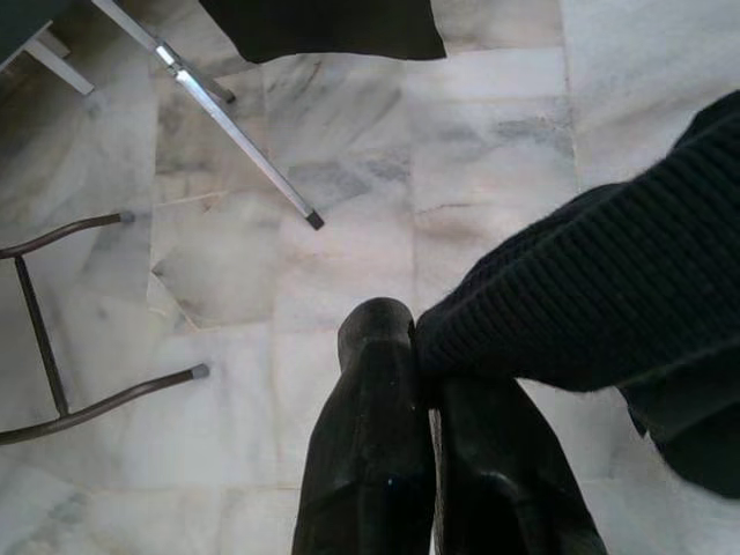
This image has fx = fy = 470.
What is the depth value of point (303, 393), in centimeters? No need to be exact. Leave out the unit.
81
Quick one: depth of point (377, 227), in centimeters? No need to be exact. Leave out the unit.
87
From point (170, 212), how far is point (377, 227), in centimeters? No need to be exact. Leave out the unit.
50
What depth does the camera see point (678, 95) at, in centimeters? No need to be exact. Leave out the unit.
77
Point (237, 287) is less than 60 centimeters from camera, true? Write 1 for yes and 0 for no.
0
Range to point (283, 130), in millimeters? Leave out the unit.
1028
